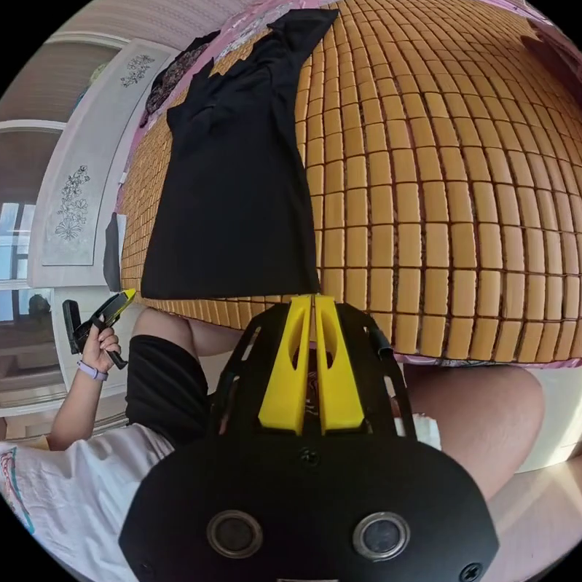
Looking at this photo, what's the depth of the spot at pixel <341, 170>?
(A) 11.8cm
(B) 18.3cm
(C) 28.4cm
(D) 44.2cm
B
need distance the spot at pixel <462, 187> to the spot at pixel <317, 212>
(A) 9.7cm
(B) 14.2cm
B
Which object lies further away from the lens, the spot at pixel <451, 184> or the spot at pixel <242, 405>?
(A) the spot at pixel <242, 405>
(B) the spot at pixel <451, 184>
B
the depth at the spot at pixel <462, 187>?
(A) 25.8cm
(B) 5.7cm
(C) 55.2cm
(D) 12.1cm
D
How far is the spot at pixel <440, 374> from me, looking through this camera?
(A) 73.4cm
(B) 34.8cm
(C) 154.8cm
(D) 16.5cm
D
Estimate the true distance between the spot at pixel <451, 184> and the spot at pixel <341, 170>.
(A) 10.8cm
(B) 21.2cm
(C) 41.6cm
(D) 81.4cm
A
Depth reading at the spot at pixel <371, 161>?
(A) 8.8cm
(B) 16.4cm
B
